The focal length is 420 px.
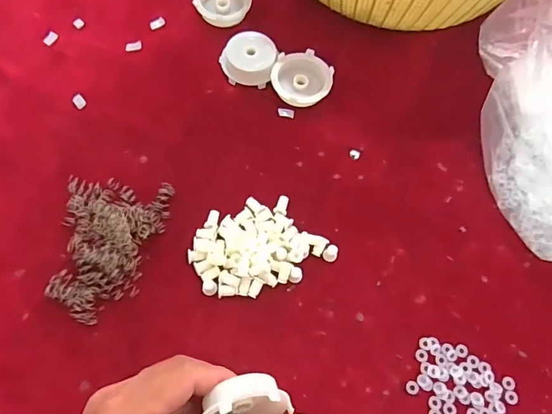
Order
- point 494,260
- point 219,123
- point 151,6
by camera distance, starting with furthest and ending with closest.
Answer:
1. point 151,6
2. point 219,123
3. point 494,260

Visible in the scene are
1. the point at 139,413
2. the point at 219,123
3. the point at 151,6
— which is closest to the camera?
the point at 139,413

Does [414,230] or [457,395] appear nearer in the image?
[457,395]

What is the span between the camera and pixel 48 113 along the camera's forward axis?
1.296 ft

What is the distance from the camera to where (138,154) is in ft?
1.24

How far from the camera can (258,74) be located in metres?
0.41

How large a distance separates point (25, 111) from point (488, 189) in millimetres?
438

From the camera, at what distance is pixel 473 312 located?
33.9cm

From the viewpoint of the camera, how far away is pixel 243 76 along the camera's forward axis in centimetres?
40.5

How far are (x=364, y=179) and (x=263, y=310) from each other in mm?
150

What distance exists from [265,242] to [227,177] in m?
0.07

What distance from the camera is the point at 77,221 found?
342 mm

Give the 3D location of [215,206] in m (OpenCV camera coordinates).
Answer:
(-0.052, -0.001, 0.361)

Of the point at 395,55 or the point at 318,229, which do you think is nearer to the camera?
the point at 318,229

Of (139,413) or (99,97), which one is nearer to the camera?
(139,413)

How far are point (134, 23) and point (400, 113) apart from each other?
11.20 inches

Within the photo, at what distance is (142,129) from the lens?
0.39 meters

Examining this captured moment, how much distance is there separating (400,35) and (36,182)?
0.38m

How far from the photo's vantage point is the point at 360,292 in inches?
13.50

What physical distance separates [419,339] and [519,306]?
92 mm

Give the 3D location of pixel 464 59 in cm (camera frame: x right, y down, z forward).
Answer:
(19.0, -14.9, 42.4)

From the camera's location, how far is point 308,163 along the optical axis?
388 mm

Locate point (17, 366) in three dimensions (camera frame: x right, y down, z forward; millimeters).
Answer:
(-189, 116, 306)
